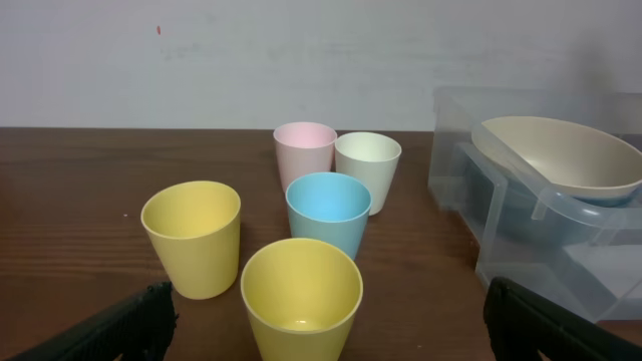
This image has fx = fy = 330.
Where would you grab the container seen at x=560, y=244, its left or right side, to pull it out toward the nearest side edge of the image?
Answer: Right.
From the camera's view, would pushing the yellow cup seen at x=191, y=215 on its right side make it slide toward the blue cup seen at x=328, y=199?
Answer: No.
Suppose the picture is shown in a mirror. Does the yellow cup seen at x=191, y=215 then appear on the left?
Answer: No.
